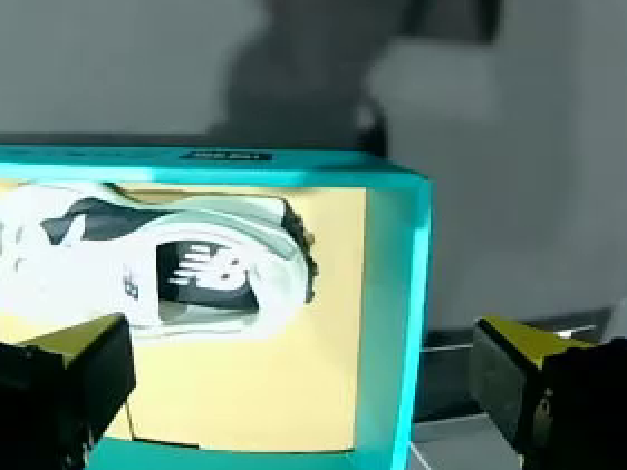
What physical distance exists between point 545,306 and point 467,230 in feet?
0.405

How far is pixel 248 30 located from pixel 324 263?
0.643 ft

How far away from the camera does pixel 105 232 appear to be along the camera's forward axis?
0.281 metres

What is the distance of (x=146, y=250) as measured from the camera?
27.3 cm

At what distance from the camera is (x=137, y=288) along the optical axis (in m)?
0.273

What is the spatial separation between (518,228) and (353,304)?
16.1 cm

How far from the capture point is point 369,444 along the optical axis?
0.356 m

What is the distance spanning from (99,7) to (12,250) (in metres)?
0.204

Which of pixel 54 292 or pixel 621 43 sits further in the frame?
pixel 621 43

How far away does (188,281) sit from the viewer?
12.99 inches

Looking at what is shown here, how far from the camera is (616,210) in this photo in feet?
1.319

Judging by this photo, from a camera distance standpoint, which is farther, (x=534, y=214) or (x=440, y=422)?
(x=440, y=422)

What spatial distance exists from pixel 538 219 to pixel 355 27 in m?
0.235

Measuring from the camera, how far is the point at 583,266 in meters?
0.413

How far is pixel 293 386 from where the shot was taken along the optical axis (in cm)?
40.9

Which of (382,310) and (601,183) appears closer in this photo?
(382,310)

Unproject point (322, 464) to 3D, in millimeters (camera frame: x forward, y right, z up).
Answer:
(411, 7, -220)

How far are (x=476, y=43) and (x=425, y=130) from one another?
8.7 cm

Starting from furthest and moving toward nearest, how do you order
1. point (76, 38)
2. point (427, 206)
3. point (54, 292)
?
point (76, 38) → point (54, 292) → point (427, 206)

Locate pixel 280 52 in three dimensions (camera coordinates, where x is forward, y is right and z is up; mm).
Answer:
(344, -26, 140)

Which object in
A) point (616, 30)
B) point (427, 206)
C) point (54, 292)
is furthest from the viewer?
point (616, 30)

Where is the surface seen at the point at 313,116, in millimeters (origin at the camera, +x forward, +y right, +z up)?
(358, 0, 91)

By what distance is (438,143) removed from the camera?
371 millimetres
